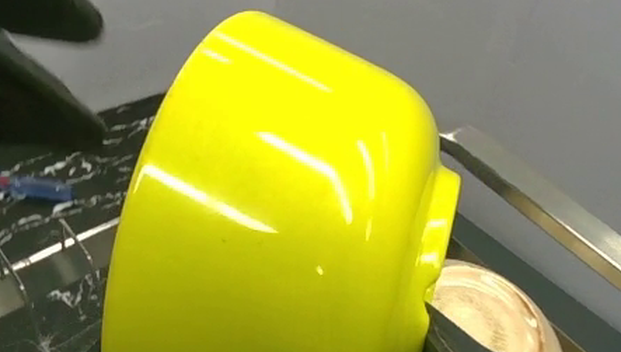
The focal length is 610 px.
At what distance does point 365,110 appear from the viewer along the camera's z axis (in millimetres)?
114

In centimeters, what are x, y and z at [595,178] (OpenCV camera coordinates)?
(32.3, 0.4, 69.2)

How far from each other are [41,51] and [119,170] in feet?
0.581

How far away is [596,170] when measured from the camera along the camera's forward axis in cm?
68.9

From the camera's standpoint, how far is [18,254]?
0.695 metres

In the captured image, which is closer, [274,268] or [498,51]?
[274,268]

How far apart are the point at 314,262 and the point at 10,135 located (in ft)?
0.408

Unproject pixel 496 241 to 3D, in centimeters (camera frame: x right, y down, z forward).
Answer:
(24.4, 8.7, 79.2)

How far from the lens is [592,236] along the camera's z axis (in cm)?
26.3

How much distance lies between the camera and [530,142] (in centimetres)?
74.3

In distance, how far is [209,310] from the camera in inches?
3.78

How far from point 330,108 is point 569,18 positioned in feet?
2.094

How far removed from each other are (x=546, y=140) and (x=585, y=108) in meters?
0.062

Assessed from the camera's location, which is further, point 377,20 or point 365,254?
point 377,20

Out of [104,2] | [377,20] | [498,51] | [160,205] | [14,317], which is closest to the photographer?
[160,205]

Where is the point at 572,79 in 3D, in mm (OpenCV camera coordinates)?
(289, -105, 683)

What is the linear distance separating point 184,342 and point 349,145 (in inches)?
1.71

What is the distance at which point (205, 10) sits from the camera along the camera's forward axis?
36.80 inches

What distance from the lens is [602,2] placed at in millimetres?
636

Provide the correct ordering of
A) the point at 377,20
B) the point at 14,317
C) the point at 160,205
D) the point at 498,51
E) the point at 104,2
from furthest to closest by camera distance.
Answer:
the point at 377,20
the point at 104,2
the point at 498,51
the point at 14,317
the point at 160,205

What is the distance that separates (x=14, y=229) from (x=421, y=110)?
27.97 inches

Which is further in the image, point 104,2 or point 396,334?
point 104,2

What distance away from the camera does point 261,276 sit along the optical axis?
97mm
